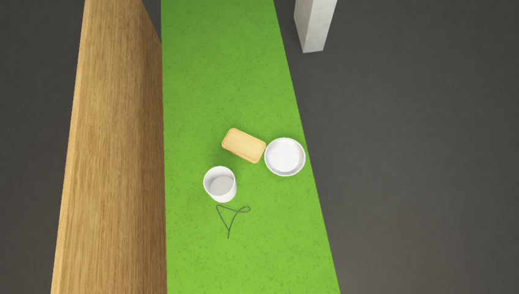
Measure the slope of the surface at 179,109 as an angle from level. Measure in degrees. 0
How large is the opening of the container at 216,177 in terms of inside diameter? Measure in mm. 109
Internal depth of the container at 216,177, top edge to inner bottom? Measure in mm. 113
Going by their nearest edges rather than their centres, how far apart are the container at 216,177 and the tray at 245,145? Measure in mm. 96
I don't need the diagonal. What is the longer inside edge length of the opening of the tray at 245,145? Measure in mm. 168
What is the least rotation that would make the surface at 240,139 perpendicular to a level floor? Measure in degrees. 90
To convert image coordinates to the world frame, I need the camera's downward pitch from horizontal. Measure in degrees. 68
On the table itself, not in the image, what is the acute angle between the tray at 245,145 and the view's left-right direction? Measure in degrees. 27
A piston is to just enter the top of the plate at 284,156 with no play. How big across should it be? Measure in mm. 162
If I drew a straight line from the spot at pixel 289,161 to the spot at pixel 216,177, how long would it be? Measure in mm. 305
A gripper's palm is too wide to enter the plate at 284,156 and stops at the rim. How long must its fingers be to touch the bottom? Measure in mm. 18
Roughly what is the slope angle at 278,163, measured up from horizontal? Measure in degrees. 0
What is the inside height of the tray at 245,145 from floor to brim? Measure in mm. 14
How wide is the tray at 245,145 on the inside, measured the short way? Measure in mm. 95
